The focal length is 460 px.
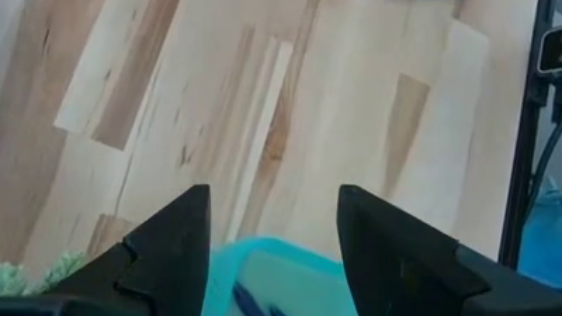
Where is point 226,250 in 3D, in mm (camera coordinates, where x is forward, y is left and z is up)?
(300, 36, -60)

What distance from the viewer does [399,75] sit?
0.373 metres

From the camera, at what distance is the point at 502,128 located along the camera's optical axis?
16.41 inches

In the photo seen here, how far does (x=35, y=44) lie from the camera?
0.257 m

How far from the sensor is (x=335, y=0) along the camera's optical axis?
0.352 meters

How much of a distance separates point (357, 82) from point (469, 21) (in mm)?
137

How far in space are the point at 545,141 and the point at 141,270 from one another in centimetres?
44.8

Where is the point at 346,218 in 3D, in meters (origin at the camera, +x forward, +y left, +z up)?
(0.101, -0.014, -0.013)

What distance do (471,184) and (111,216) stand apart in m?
0.290

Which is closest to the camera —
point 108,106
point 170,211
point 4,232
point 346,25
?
point 170,211

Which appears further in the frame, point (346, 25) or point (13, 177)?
point (346, 25)

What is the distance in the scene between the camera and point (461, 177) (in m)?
0.393

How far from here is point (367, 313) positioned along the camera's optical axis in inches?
3.62

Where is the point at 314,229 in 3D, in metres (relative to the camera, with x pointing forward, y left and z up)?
(0.330, -0.022, -0.050)

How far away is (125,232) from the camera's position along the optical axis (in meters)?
0.273

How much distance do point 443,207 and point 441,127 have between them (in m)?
0.065

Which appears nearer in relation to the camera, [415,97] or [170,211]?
[170,211]

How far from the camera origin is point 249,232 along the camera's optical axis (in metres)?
0.308

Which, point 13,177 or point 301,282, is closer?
point 13,177

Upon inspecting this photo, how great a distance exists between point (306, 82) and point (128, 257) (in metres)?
0.279

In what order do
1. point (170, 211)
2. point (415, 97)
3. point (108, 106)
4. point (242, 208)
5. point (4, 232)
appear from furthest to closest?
point (415, 97) > point (242, 208) > point (108, 106) > point (4, 232) > point (170, 211)

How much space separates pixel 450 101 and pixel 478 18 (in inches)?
3.44

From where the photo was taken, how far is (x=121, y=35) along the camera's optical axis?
27.9cm
